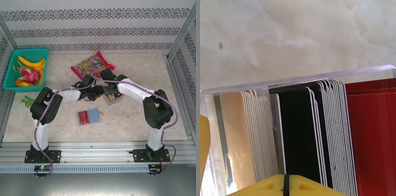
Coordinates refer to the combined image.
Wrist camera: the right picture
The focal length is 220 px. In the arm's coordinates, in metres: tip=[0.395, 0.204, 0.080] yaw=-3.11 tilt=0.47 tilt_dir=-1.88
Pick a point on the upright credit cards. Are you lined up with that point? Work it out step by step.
Upright credit cards: pixel (300, 134)
Where the gripper would land: (283, 176)
Gap right in the picture ≈ 0.008 m
Gap up in the picture ≈ 0.021 m
Picture right, in the arm's axes = (cos(yaw), sin(yaw)) = (cos(-3.11), sin(-3.11)) = (-1.000, -0.032)
Picture up, in the arm's axes = (-sin(yaw), cos(yaw)) = (0.032, -1.000)
Move = gap right × picture right + gap up × picture up = 0.008 × (-1.000, -0.032) + 0.021 × (0.032, -1.000) = (-0.007, -0.021) m
Target = tip + move = (0.395, 0.204) + (-0.007, -0.021) = (0.388, 0.183) m
Length of the move = √((-0.007)² + (-0.021)²) = 0.022 m
Lined up (within 0.02 m)? 0.022 ≥ 0.02, so no
